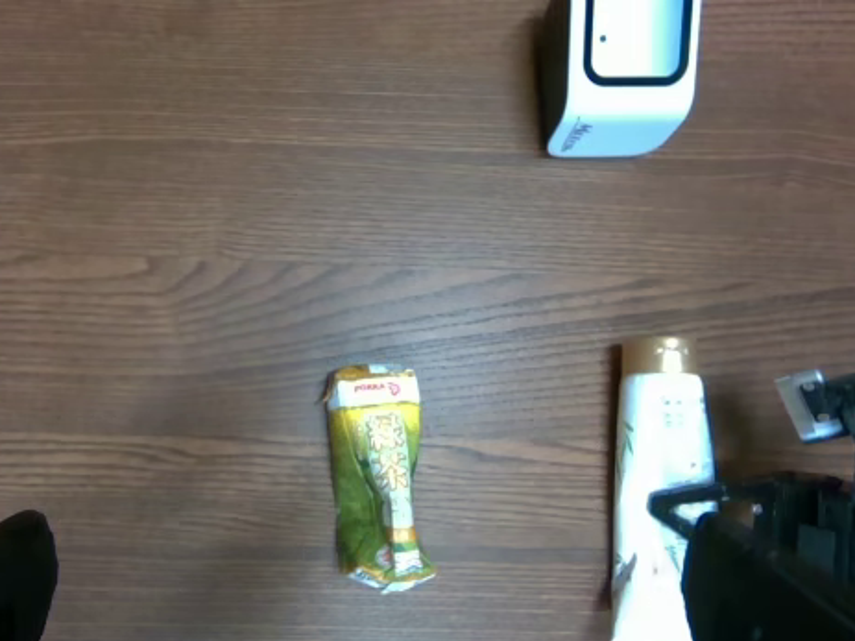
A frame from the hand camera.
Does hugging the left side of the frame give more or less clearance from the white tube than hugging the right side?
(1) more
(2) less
(1) more
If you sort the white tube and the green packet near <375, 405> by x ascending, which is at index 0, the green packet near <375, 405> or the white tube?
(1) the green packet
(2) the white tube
(1) the green packet
